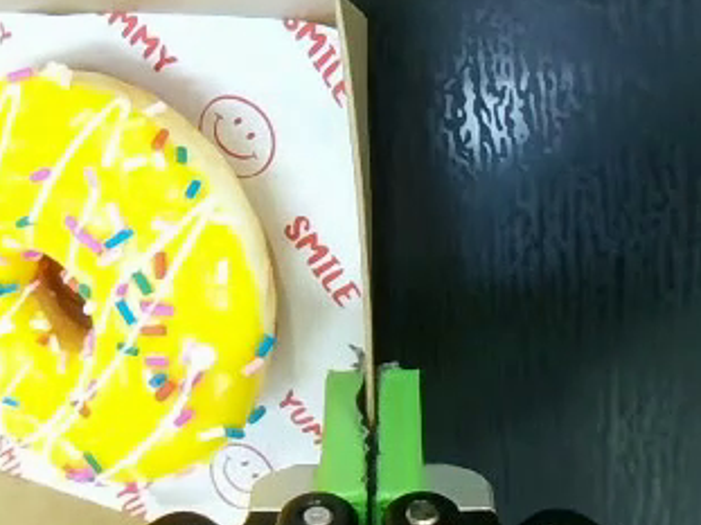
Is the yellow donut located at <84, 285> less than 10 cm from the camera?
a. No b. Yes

a. No

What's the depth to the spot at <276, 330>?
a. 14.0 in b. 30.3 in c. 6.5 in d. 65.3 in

c. 6.5 in

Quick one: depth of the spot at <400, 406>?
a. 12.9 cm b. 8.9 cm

a. 12.9 cm

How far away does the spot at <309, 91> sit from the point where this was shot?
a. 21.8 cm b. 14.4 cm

b. 14.4 cm

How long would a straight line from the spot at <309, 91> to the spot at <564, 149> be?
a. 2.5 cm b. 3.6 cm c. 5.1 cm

c. 5.1 cm

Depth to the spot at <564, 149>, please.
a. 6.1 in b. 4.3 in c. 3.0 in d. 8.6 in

a. 6.1 in

